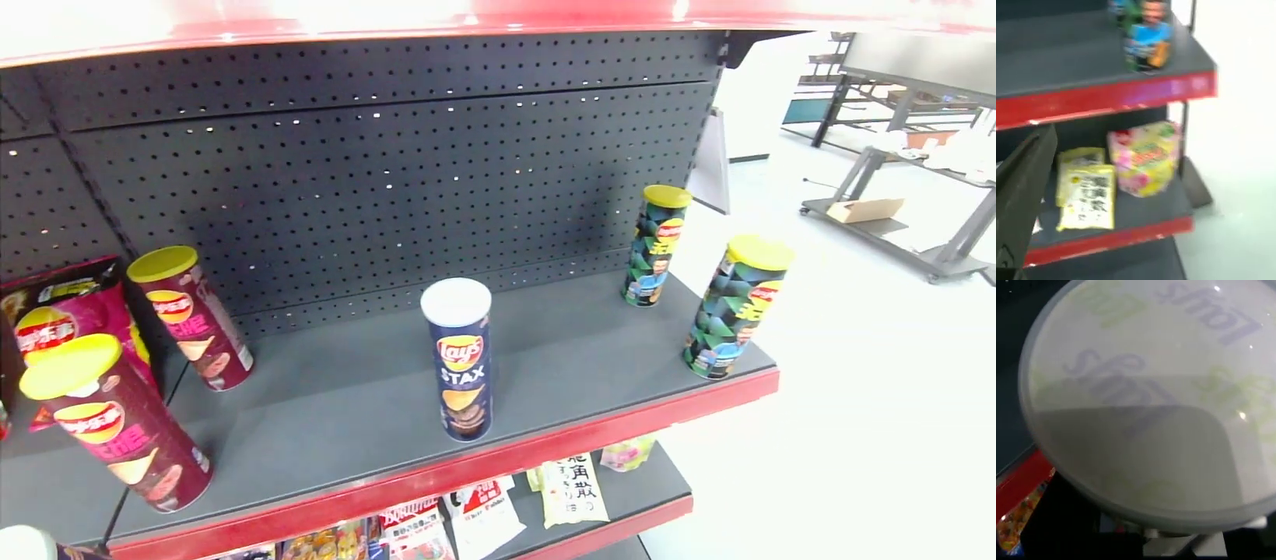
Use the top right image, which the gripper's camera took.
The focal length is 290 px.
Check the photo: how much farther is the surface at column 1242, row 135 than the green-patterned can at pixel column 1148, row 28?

Close to 131.7cm.

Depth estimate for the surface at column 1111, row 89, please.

The camera is 43.4cm from the surface at column 1111, row 89.

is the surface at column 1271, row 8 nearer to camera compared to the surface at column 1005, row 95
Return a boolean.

false

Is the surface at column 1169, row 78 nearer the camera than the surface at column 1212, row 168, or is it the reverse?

It's the surface at column 1169, row 78.

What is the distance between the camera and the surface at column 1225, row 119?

181.3cm.

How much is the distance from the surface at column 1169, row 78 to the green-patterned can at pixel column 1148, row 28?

Estimated: 8.0cm.

